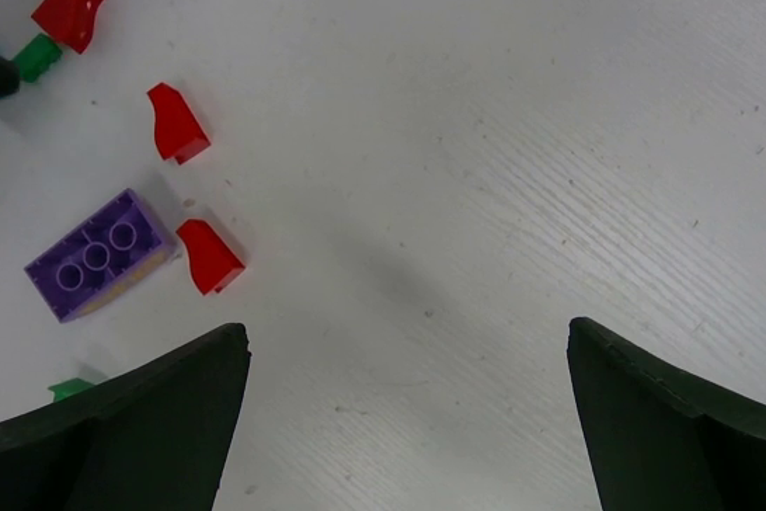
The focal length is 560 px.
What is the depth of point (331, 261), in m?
0.266
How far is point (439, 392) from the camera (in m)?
0.263
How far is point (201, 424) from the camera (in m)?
0.117
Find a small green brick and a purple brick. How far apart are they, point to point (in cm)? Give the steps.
Small green brick: pixel (41, 52), depth: about 26.8 cm
Purple brick: pixel (122, 242), depth: about 25.7 cm
Gap across the image: about 10.4 cm
Depth gap = 26.8 - 25.7 = 1.1 cm
Distance = sqrt(gap across the image^2 + depth gap^2) = sqrt(10.4^2 + 1.1^2) = 10.5 cm
